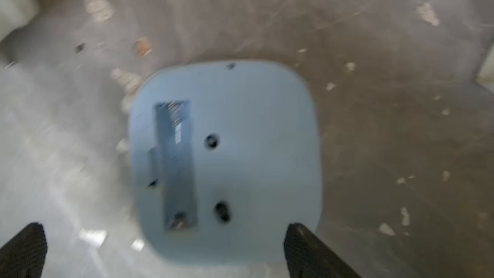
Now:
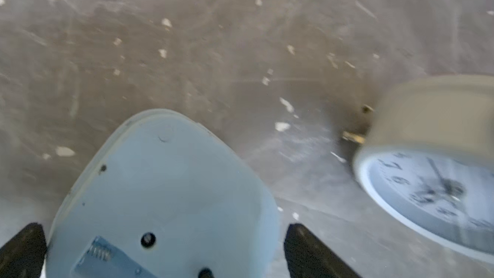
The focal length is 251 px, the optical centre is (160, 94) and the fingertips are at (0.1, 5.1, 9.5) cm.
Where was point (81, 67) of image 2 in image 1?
[263, 48]
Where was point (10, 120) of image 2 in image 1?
[192, 45]
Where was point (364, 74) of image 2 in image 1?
out of view
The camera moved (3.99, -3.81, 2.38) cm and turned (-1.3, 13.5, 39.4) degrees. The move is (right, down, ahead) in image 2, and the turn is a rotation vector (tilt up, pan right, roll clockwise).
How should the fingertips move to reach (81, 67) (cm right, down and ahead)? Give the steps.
Same point in image 1: (263, 48)
Lens distortion: small
With the camera's turn undone = (263, 48) rotated by (1.3, -13.5, -39.4) degrees = (153, 11)
Disparity in x = 153 - 81 = 72 px
Pixels from centre = 153 - 160 = -7 px
Depth = (focal length · move right - pixels from centre · move ahead) / disparity = (251 · 3.99 - (-7) · 2.38) / 72 = (1001.49 - (-16.66)) / 72 = 1018.15 / 72 = 14.1 cm
Right of the camera = (x - centre x) · depth / focal length = (81 - 160) · 14.1 / 251 = -4.4 cm
Down from the camera = (y - centre y) · depth / focal length = (67 - 94) · 14.1 / 251 = -1.5 cm
Offset = (right, down, depth) - fingertips = (-4.4, -1.5, 14.1) - (0.1, 5.1, 9.5) = (-4.5, -6.6, 4.6) cm
Between the fingers? no
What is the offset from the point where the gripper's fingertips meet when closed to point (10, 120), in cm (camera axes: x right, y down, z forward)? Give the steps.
Same point in image 1: (192, 45)
Lens distortion: small
With the camera's turn undone = (192, 45) rotated by (1.3, -13.5, -39.4) degrees = (96, 49)
Disparity in x = 96 - 10 = 86 px
Pixels from centre = 96 - 160 = -64 px
Depth = (focal length · move right - pixels from centre · move ahead) / disparity = (251 · 3.99 - (-64) · 2.38) / 86 = (1001.49 - (-152.32)) / 86 = 1153.81 / 86 = 13.4 cm
Right of the camera = (x - centre x) · depth / focal length = (10 - 160) · 13.4 / 251 = -8.0 cm
Down from the camera = (y - centre y) · depth / focal length = (120 - 94) · 13.4 / 251 = 1.4 cm
Offset = (right, down, depth) - fingertips = (-8.0, 1.4, 13.4) - (0.1, 5.1, 9.5) = (-8.1, -3.7, 3.9) cm
Between the fingers? no
